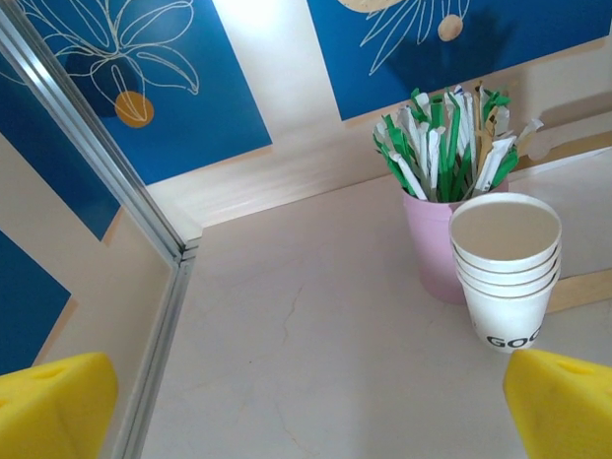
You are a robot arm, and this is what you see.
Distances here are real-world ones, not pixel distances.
Between the spot at [166, 407] and the spot at [309, 217], what's the distance?
About 36.8cm.
As seen in the photo, which lies farther from the camera: the spot at [521, 57] or the spot at [166, 407]?
The spot at [521, 57] lies farther out.
Which is nearer in depth, the spot at [309, 217] or the spot at [301, 421]?
The spot at [301, 421] is closest.
